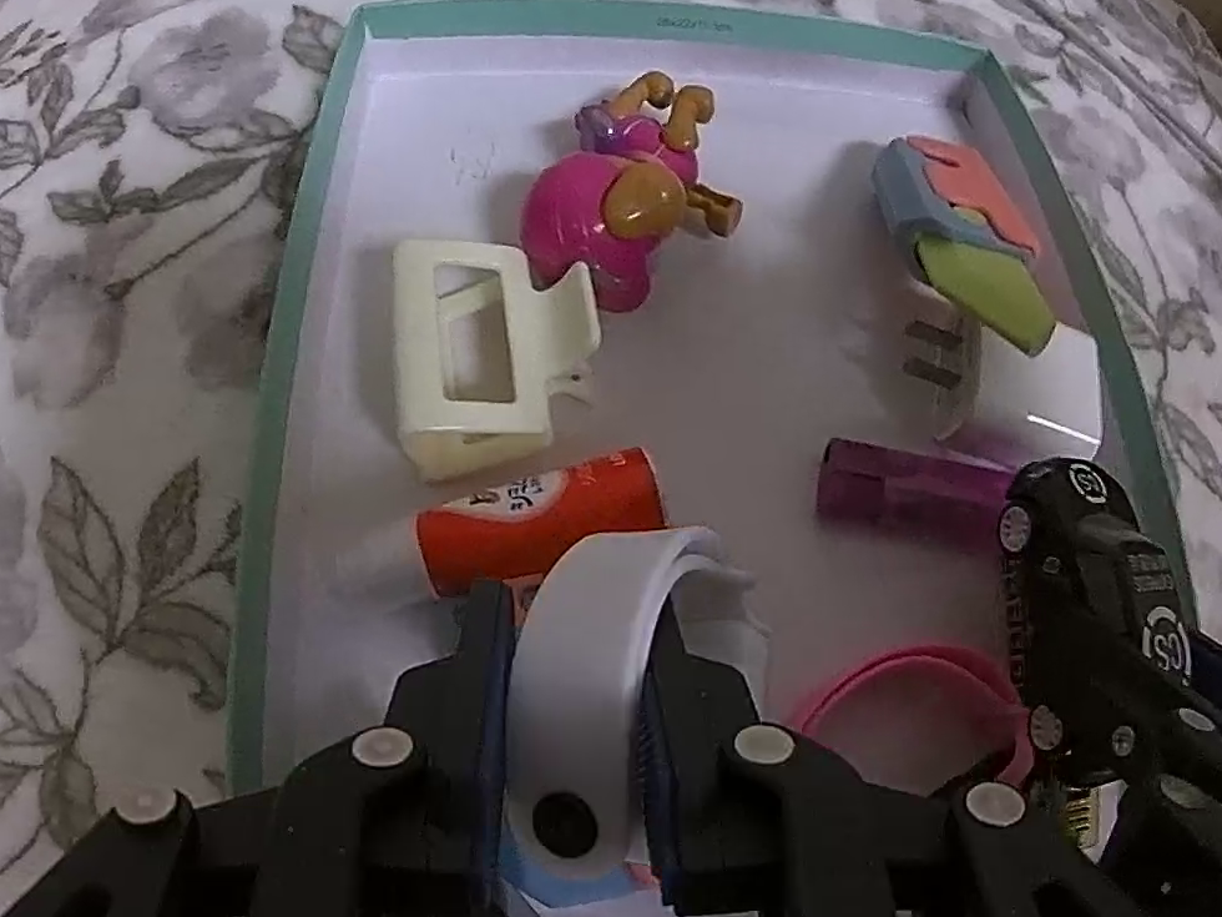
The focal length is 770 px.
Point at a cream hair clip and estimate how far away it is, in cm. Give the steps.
Location: (470, 361)
Edges: (496, 245), (496, 465)
Apparent span = 465 - 245 = 220 px
Physical span ≈ 5.3 cm
Distance from the camera = focal length · physical span / apparent span = 770 · 5.3 / 220 = 18.6 cm
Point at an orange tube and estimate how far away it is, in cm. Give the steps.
Location: (539, 528)
Edges: (486, 490), (519, 584)
Apparent span = √((519 - 486)² + (584 - 490)²) = 100 px
Physical span ≈ 2.1 cm
Distance from the camera = focal length · physical span / apparent span = 770 · 2.1 / 100 = 16.2 cm
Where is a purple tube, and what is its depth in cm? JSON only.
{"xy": [904, 498], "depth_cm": 17.3}
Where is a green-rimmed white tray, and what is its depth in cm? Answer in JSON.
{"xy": [274, 423], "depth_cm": 16.6}
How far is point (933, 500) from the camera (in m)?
0.173
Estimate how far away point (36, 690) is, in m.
0.156
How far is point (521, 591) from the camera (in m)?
0.150
